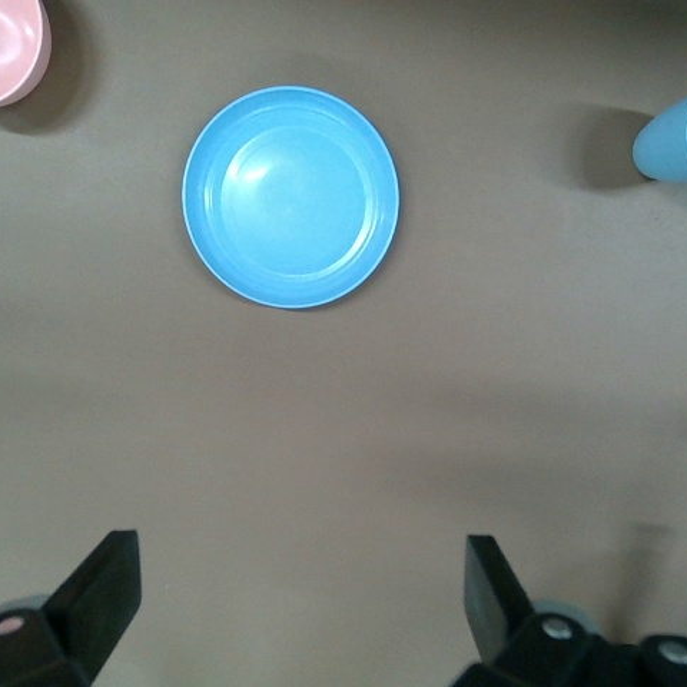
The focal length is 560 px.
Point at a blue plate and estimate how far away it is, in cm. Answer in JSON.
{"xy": [291, 196], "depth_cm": 52.5}
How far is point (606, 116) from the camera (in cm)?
52.4
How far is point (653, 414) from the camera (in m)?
0.576
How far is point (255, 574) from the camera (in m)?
0.599
